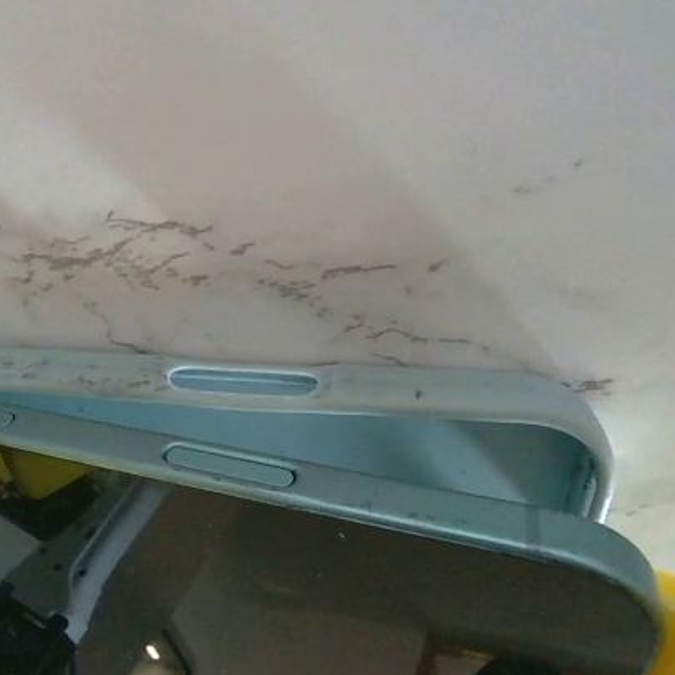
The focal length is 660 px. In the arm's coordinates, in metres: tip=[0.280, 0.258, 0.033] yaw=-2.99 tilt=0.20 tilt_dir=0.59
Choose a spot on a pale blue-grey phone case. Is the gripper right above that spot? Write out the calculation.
Pale blue-grey phone case: at (221, 378)
Spot straight below the gripper: (257, 595)
Offset right in the picture ≈ -0.010 m
Offset up in the picture ≈ 0.023 m
Picture right, in the arm's axes = (cos(yaw), sin(yaw)) = (cos(-2.99), sin(-2.99)) = (-0.989, -0.151)
Picture up, in the arm's axes = (-sin(yaw), cos(yaw)) = (0.151, -0.989)
Move = offset right × picture right + offset up × picture up = -0.010 × (-0.989, -0.151) + 0.023 × (0.151, -0.989) = (0.013, -0.021) m
Target = tip + move = (0.280, 0.258) + (0.013, -0.021) = (0.293, 0.237) m
Length of the move = √(0.013² + (-0.021)²) = 0.025 m
Lined up (within 0.02 m)? 0.025 ≥ 0.02, so no
